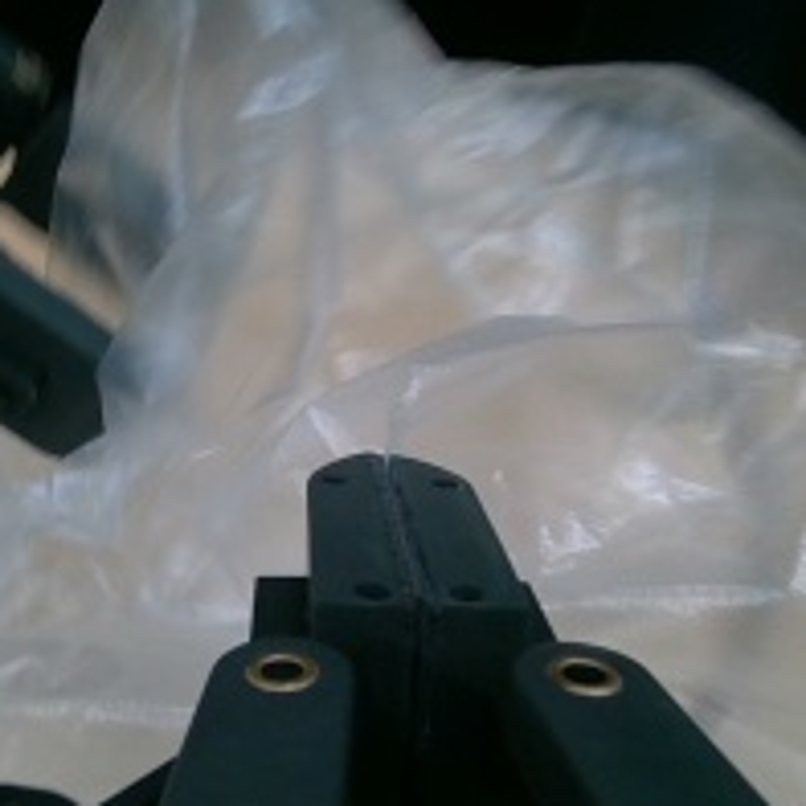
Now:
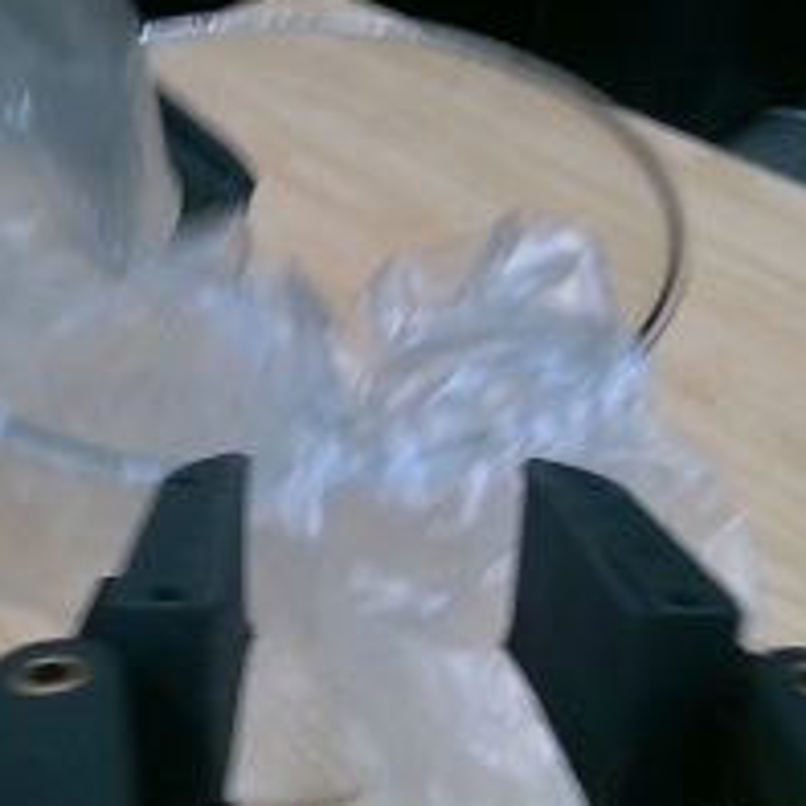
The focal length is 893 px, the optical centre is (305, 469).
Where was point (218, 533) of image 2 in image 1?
on the gripper
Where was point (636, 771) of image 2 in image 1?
on the gripper
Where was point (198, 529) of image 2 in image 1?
on the gripper
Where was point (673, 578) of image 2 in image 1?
on the gripper
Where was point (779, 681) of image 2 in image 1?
on the gripper
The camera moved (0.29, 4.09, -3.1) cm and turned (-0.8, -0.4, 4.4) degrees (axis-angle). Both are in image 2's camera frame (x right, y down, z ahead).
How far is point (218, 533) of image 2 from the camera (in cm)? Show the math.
Same point in image 1: it moves with the camera, so can't triangulate
Depth ~ 8.6 cm
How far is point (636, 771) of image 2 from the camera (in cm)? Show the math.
Same point in image 1: it moves with the camera, so can't triangulate
Depth ~ 7.8 cm
